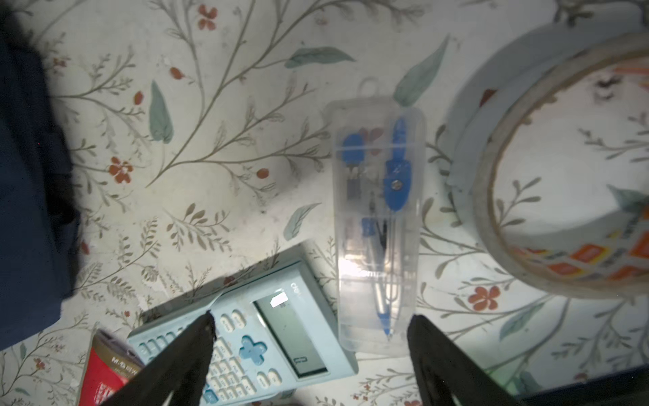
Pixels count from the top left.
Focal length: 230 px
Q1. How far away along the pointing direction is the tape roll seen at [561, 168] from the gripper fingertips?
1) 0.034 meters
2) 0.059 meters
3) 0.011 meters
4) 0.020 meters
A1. 1

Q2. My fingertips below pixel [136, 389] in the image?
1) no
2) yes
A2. 1

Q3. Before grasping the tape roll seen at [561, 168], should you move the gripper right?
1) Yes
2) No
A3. 1

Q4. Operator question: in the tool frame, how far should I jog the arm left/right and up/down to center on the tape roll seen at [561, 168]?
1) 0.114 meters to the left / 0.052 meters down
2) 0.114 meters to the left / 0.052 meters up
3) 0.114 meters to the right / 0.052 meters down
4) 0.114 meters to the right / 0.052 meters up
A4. 4

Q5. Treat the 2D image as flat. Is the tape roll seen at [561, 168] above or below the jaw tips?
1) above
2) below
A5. 1

